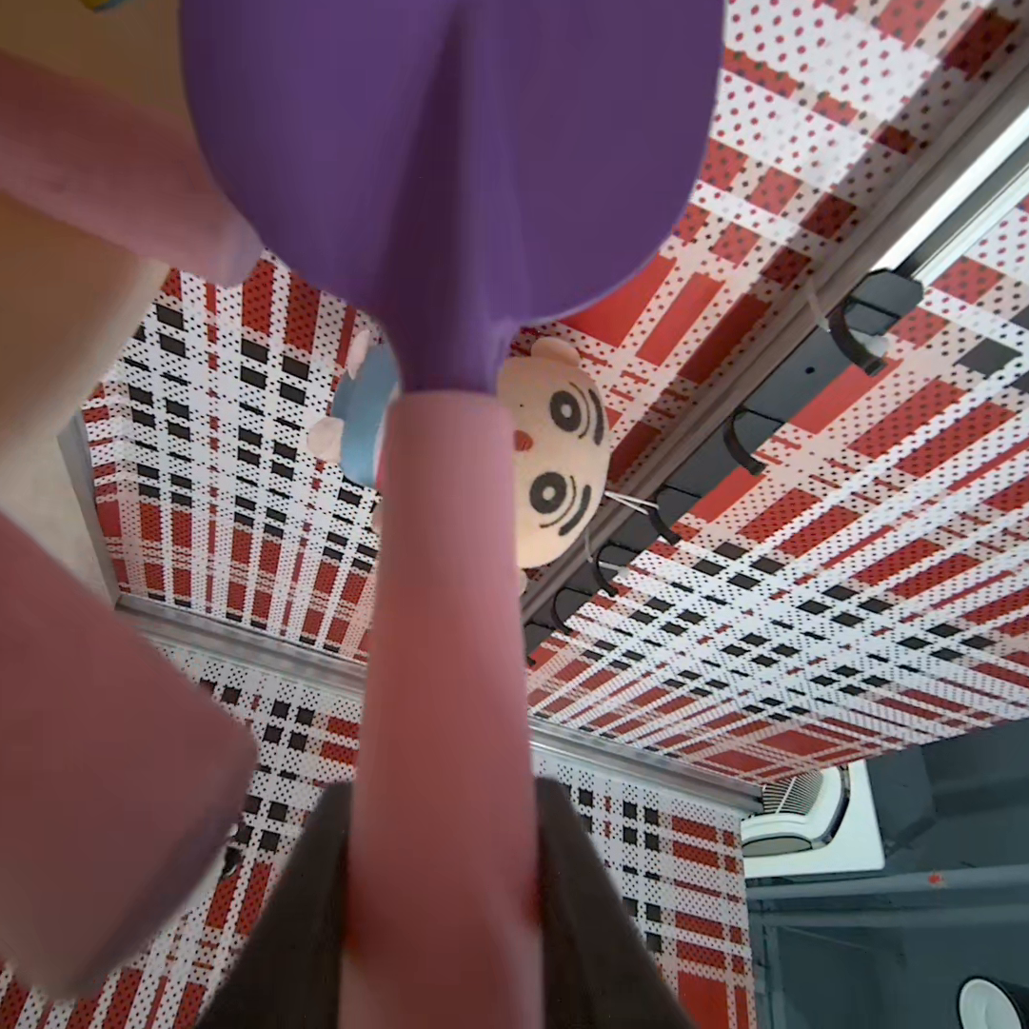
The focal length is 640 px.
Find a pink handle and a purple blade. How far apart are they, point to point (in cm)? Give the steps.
Pink handle: at (444, 939), depth ≈ 6.7 cm
Purple blade: at (450, 55), depth ≈ 8.6 cm
Difference across the image ≈ 9.7 cm
Depth difference = 8.6 - 6.7 = 1.9 cm
Distance = √(difference across the image² + depth difference²) = √(9.7² + 1.9²) = 9.9 cm
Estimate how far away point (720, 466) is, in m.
0.404
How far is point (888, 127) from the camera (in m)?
0.280
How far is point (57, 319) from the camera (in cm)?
11.5
